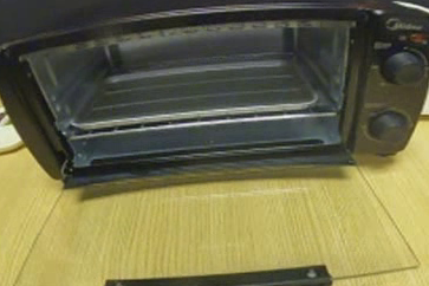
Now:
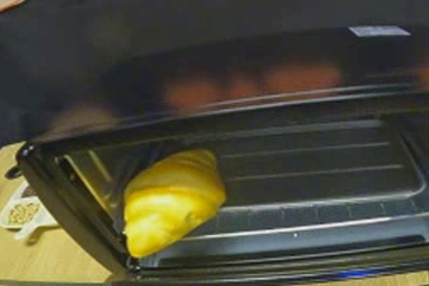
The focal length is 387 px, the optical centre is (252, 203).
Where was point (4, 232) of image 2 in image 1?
out of view
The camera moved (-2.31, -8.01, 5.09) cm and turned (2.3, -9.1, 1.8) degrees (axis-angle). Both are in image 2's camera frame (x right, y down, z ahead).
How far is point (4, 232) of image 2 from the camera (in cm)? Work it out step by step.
Match in image 1: out of view, so can't triangulate
Depth ≈ 48.5 cm
